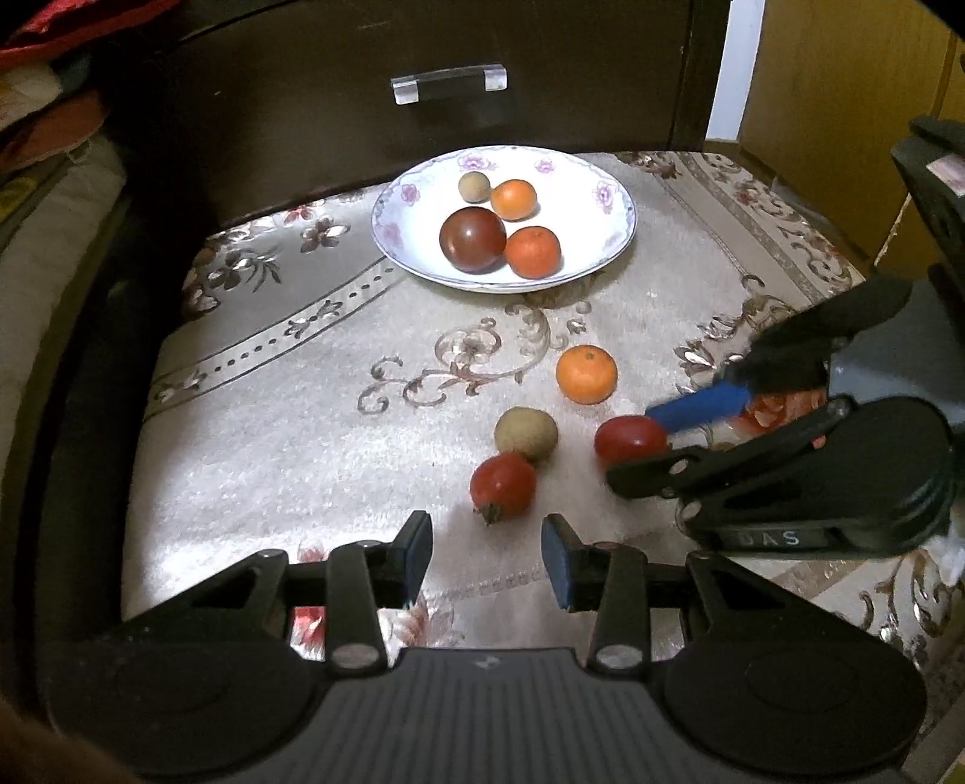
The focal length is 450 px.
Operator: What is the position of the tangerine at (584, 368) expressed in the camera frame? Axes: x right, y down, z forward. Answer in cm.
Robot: 4.9, -2.5, 21.7
